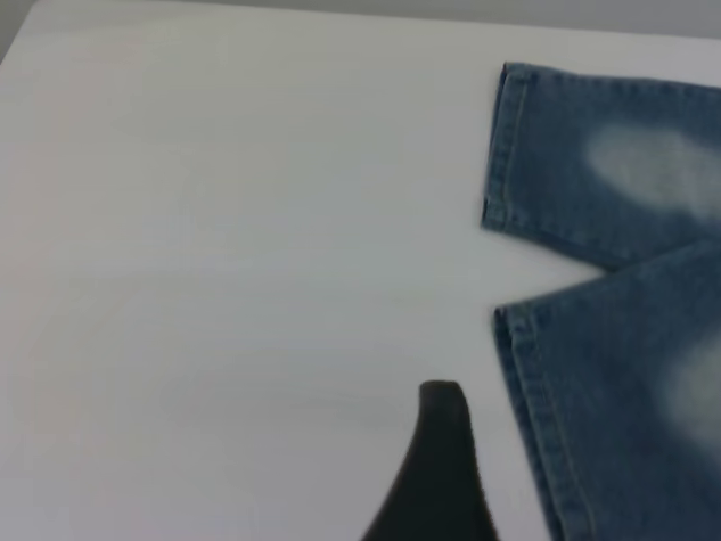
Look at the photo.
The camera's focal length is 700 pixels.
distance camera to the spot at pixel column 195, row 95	62.0 cm
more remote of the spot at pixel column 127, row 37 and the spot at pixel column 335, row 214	the spot at pixel column 127, row 37
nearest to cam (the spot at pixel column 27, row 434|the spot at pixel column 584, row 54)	the spot at pixel column 27, row 434
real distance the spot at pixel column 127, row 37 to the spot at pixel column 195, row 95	10.3 cm
